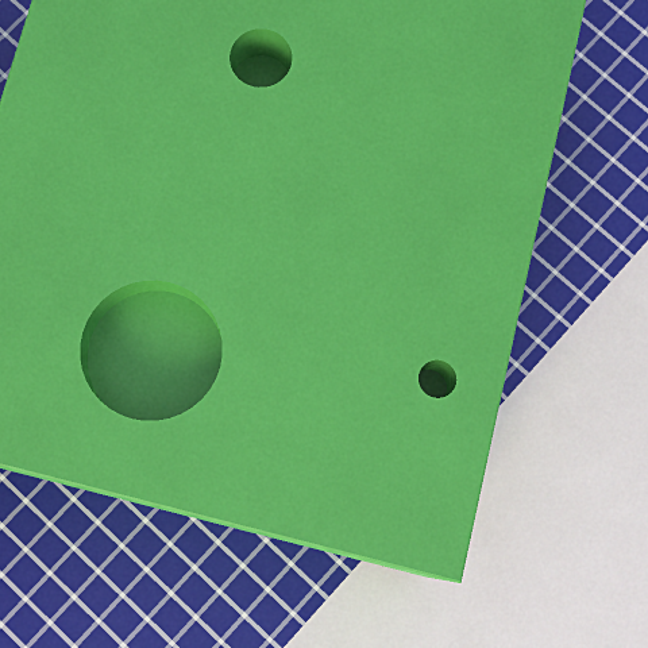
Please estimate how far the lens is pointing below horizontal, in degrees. 79
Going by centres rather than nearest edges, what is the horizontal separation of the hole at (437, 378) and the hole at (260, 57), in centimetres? 9.0
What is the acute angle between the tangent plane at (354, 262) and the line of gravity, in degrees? 90
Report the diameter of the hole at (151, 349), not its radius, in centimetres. 3.3
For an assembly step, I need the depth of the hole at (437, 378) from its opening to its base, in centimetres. 1.5
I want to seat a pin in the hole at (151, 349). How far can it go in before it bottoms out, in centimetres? 1.1
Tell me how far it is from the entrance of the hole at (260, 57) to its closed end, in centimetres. 1.6
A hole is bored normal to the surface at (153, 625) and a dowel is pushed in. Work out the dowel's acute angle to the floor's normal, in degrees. 0
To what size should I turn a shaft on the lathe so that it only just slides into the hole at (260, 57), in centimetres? 1.5
